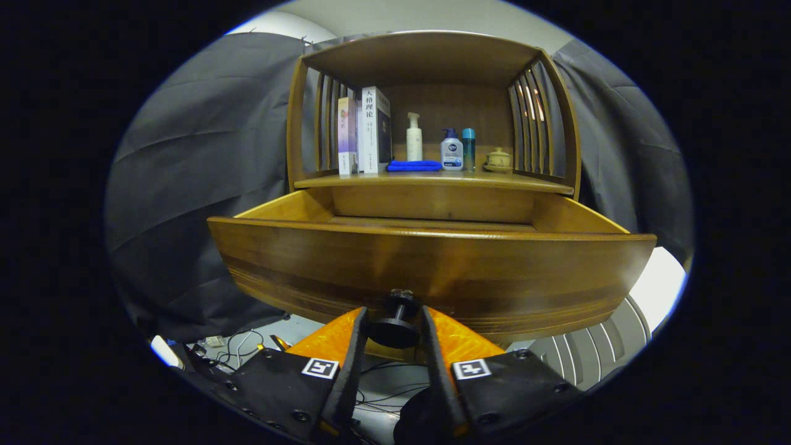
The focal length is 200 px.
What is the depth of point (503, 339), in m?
0.160
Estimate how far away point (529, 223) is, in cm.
39.7
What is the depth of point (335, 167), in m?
0.512
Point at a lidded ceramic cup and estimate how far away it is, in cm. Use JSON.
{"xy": [499, 159], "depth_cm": 48.9}
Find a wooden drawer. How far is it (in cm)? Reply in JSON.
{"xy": [432, 266], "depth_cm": 13.5}
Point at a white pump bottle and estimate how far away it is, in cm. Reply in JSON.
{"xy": [414, 139], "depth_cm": 50.9}
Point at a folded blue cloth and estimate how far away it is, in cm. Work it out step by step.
Pixel: (414, 165)
Opposite edges: (387, 166), (442, 166)
Apparent span = 442 − 387 = 55 px
Physical span ≈ 13.8 cm
Distance from the camera = focal length × physical span ÷ apparent span = 200 × 13.8 ÷ 55 = 50.2 cm
